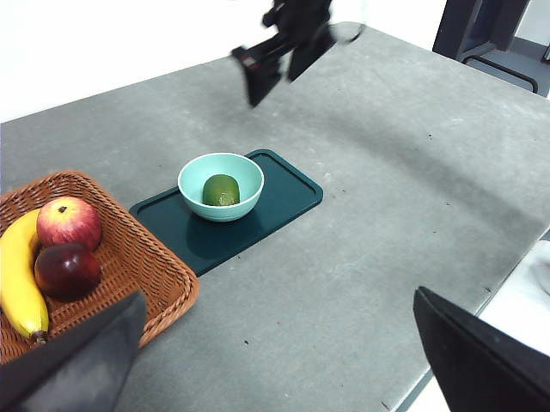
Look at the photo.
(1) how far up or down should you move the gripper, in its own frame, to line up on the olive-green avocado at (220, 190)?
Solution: Down: 10.1 centimeters.
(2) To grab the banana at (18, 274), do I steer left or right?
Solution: Left.
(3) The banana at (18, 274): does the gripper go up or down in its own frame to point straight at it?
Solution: Down.
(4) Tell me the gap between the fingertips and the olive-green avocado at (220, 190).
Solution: 44.1 centimeters.
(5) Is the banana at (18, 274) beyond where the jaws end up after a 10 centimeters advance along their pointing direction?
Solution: Yes.
